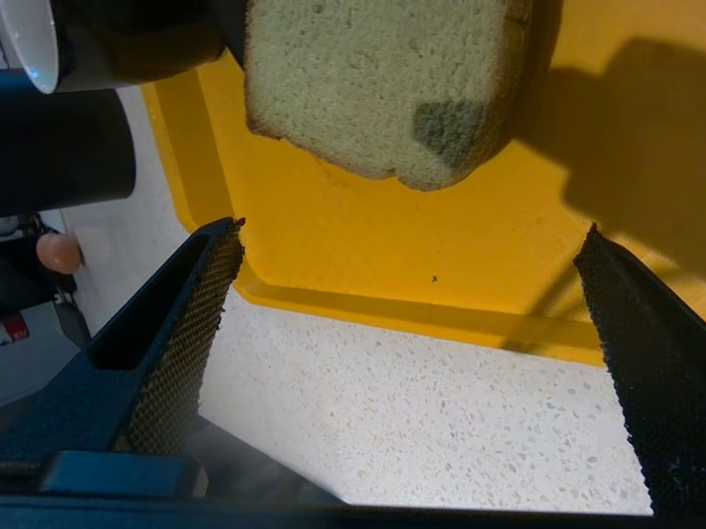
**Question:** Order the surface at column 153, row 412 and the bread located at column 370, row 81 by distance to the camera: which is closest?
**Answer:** surface at column 153, row 412

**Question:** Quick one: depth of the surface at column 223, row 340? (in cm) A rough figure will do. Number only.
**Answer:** 43

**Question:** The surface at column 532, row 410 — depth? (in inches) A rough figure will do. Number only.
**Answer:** 8

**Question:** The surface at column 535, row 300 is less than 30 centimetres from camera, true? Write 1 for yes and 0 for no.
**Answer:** 1

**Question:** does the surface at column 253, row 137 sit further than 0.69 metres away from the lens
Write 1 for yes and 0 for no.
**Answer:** 0

